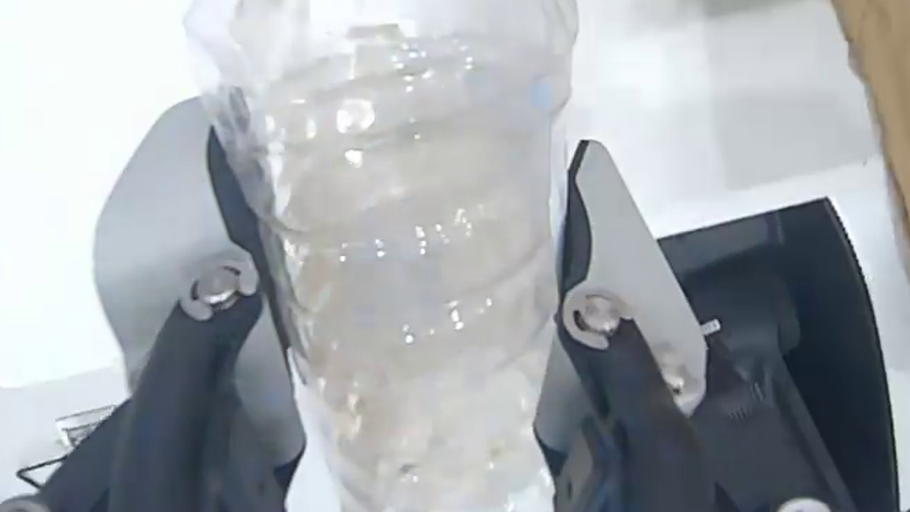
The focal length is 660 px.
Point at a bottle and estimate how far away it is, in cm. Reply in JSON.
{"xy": [383, 43], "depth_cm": 8.8}
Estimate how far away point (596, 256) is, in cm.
10.3
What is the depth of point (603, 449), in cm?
7.7
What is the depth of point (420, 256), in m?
0.098
